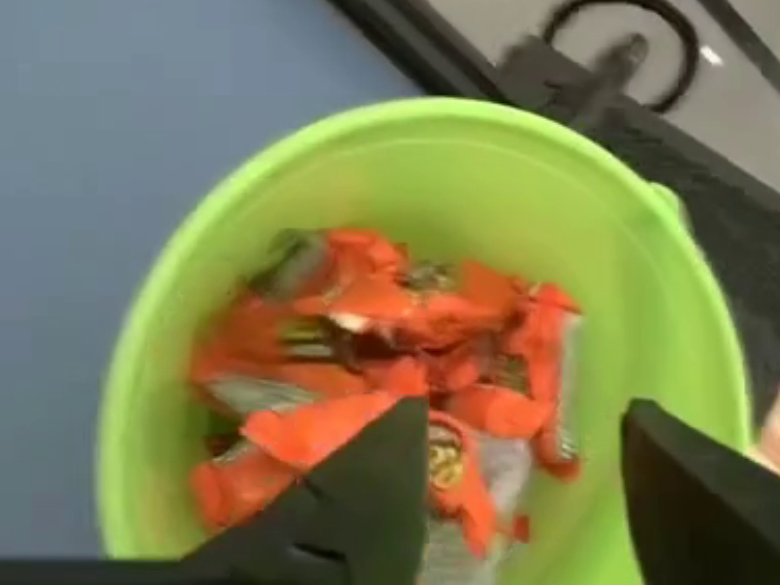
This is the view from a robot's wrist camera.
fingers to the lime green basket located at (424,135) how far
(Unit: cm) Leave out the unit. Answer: 7.7
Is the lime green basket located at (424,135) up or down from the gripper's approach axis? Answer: up
